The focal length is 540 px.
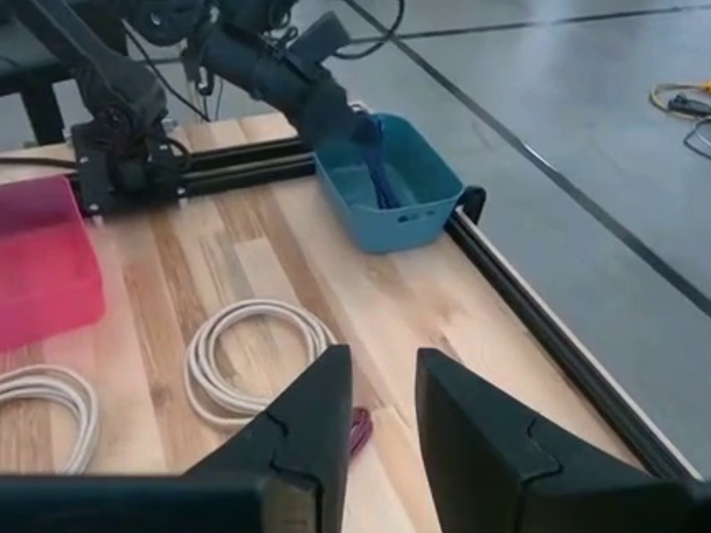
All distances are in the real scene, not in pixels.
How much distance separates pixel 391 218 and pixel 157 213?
1.006 ft

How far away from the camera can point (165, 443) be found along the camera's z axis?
1.542 ft

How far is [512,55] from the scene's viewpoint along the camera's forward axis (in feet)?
11.604

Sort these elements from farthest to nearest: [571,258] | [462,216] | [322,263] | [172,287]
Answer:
[571,258] → [462,216] → [322,263] → [172,287]

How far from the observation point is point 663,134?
294.2 cm

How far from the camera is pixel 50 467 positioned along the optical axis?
0.441m

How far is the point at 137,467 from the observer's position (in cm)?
45.1

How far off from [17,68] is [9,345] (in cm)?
54.2

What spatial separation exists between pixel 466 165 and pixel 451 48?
137.6 cm

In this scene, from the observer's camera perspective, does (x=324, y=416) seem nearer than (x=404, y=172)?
Yes

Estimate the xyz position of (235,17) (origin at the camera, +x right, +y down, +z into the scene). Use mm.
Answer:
(-116, -239, 514)

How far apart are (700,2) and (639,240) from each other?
349.9 centimetres

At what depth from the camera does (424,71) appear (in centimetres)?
324.2

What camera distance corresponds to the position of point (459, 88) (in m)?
3.106

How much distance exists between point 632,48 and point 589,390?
3.980 meters

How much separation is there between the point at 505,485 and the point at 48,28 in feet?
2.125

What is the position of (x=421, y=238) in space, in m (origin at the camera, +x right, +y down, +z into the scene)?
(0.082, -0.035, 0.681)

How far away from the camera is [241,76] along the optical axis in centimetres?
54.2

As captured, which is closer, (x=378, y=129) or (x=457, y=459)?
(x=457, y=459)

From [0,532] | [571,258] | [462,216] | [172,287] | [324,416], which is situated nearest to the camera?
[0,532]

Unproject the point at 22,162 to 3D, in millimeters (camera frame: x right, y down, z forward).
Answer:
(-464, -145, 728)

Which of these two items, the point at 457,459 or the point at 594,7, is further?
the point at 594,7

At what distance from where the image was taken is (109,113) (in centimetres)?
60.1
